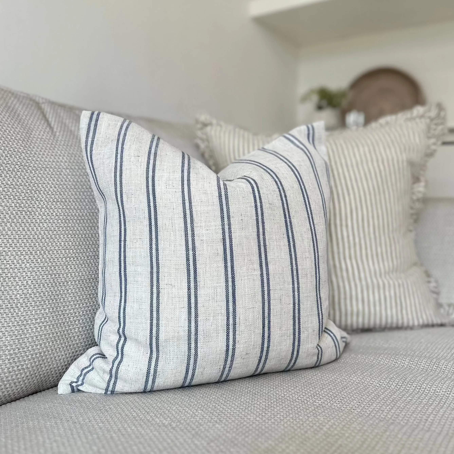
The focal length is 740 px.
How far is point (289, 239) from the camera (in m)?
1.45
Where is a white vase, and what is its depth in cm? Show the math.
Pixel: (328, 117)
Edge pixels: (312, 112), (341, 121)
Apparent size = √((341 - 312)² + (121 - 112)²) = 30 px
Real size ≈ 11.7 cm
Depth = focal length · real size / apparent size = 740 · 11.7 / 30 = 288.6 cm
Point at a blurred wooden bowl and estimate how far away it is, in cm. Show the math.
Pixel: (383, 94)
Edge pixels: (347, 100), (420, 87)
Apparent size = √((420 - 347)² + (100 - 87)²) = 74 px
Real size ≈ 29.7 cm
Depth = focal length · real size / apparent size = 740 · 29.7 / 74 = 297.0 cm
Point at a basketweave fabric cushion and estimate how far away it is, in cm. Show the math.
Pixel: (206, 261)
Edge pixels: (156, 388), (301, 127)
Apparent size = √((301 - 156)² + (388 - 127)²) = 299 px
Real size ≈ 56.6 cm
Depth = focal length · real size / apparent size = 740 · 56.6 / 299 = 140.1 cm
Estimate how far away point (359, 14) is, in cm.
277.4
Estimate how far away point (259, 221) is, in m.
1.42
